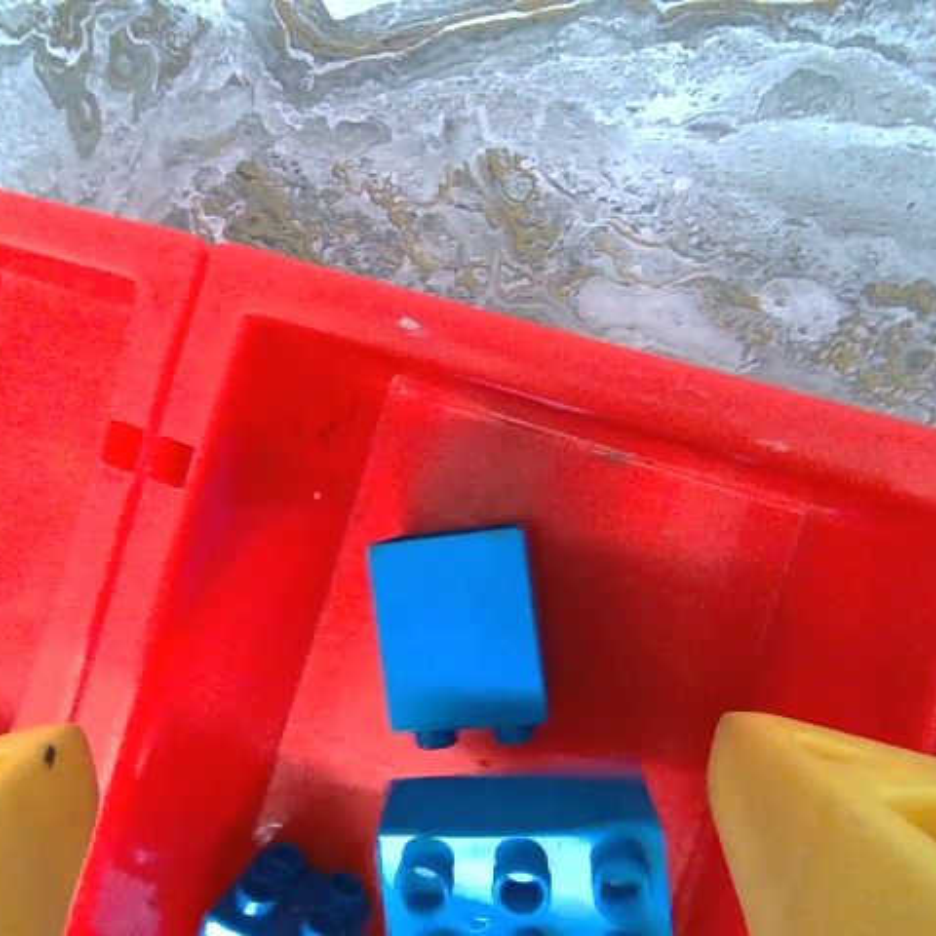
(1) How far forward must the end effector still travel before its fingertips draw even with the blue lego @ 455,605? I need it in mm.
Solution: 54 mm.
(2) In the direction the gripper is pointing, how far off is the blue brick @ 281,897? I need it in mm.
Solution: 42 mm.
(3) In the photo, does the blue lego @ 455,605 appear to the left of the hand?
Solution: No.
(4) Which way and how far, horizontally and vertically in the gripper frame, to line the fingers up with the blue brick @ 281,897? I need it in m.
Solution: Left: 0.026 m; down: 0.086 m.
